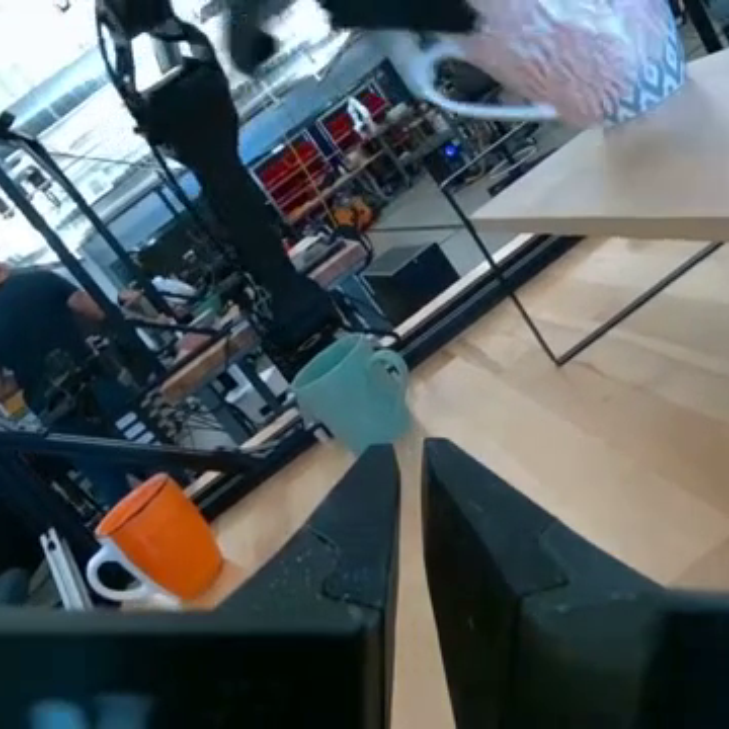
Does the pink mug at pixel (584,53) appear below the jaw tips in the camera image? No.
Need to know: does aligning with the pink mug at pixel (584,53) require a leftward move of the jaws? No.
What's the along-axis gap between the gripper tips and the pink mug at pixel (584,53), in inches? About 12.2 inches.
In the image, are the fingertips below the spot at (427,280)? Yes.
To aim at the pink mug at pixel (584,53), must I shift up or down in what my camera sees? Up.
